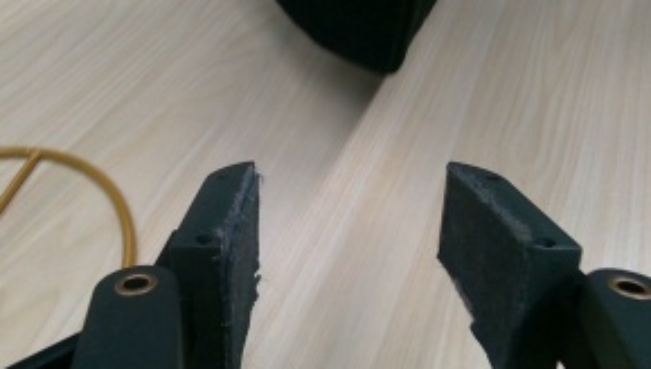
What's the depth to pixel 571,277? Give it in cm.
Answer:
~7.5cm.
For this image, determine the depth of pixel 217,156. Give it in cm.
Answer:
~24.8cm.
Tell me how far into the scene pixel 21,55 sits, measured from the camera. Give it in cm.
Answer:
~30.5cm.
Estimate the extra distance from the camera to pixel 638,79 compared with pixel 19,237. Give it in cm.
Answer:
~6.5cm.
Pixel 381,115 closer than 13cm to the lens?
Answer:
No.
